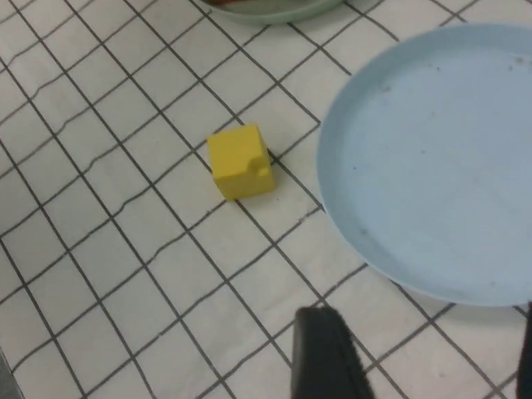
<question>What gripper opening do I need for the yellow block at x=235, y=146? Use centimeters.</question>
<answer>about 3.7 cm</answer>
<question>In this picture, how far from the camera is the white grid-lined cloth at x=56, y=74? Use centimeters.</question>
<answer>about 53.4 cm</answer>
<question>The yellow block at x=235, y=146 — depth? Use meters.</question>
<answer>about 0.409 m</answer>
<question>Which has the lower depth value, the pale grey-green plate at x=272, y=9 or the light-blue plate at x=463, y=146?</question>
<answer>the light-blue plate</answer>
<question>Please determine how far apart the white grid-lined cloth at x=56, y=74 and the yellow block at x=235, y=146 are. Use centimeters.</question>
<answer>about 20.4 cm</answer>
